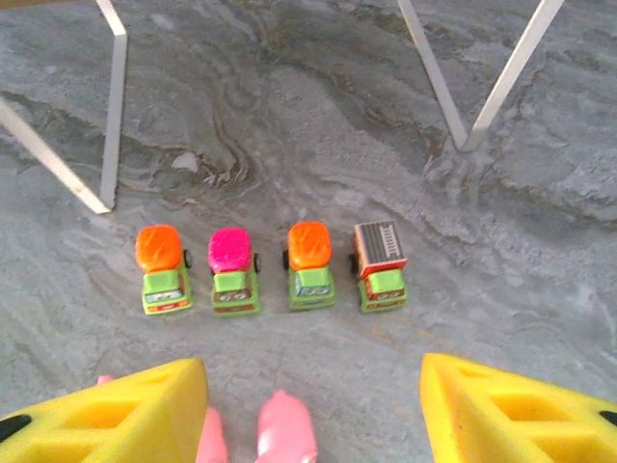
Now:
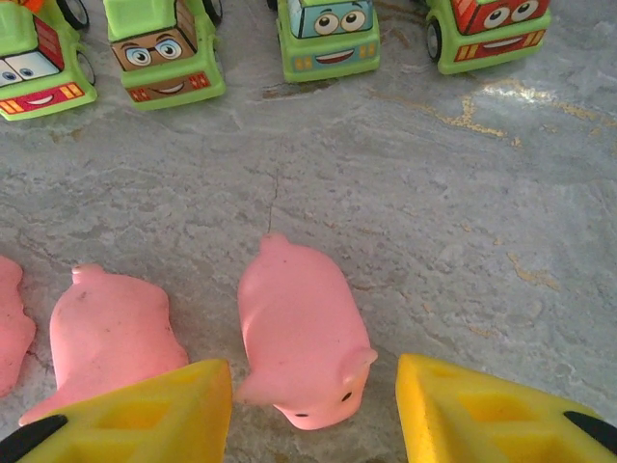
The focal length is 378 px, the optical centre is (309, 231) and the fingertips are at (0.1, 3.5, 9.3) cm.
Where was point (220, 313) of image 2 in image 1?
[245, 428]
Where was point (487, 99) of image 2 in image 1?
[384, 324]
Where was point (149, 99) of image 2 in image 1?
[223, 312]
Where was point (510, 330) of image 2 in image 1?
[391, 445]
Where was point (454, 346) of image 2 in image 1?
[364, 453]
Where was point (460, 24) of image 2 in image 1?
[368, 296]
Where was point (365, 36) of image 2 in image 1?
[327, 295]
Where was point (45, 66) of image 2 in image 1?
[178, 294]
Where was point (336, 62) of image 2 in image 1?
[314, 303]
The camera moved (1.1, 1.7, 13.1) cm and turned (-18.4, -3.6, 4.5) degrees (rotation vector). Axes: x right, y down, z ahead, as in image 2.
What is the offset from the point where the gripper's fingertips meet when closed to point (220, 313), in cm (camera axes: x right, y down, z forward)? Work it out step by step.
Same point in image 1: (245, 428)
Lens distortion: small
Without the rotation = (245, 428) rotated by (18.4, 3.6, -4.5) degrees = (284, 294)
Disparity in x = 284 − 220 = 64 px
Pixels from centre = 284 − 309 = -25 px
Depth = (focal length × move right − pixels from centre × move ahead) ÷ disparity = (378 × 1.1 − (-25) × 13.1) ÷ 64 = (415.8 − (-327.5)) ÷ 64 = 743.3 ÷ 64 = 11.6 cm
Right of the camera = (x − centre x) × depth ÷ focal length = (220 − 309) × 11.6 ÷ 378 = -2.7 cm
Down from the camera = (y − centre y) × depth ÷ focal length = (313 − 231) × 11.6 ÷ 378 = 2.5 cm
From the fingertips = (right, down, depth) − fingertips = (-2.7, 2.5, 11.6) − (0.1, 3.5, 9.3) = (-2.8, -1.0, 2.3) cm
Is that point where the fingertips would close? no
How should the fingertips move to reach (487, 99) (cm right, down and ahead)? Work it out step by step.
Same point in image 1: (384, 324)
Lens distortion: small
Without the rotation = (384, 324) rotated by (18.4, 3.6, -4.5) degrees = (409, 194)
Disparity in y = 194 − 99 = 95 px
Pixels from centre = 194 − 231 = -37 px
Depth = (focal length × move down − pixels from centre × move ahead) ÷ disparity = (378 × 1.7 − (-37) × 13.1) ÷ 95 = (642.6 − (-484.7)) ÷ 95 = 1127.3 ÷ 95 = 11.9 cm
Right of the camera = (x − centre x) × depth ÷ focal length = (487 − 309) × 11.9 ÷ 378 = 5.6 cm
Down from the camera = (y − centre y) × depth ÷ focal length = (99 − 231) × 11.9 ÷ 378 = -4.2 cm
From the fingertips = (right, down, depth) − fingertips = (5.6, -4.2, 11.9) − (0.1, 3.5, 9.3) = (5.5, -7.7, 2.6) cm
Is that point where the fingertips would close? no
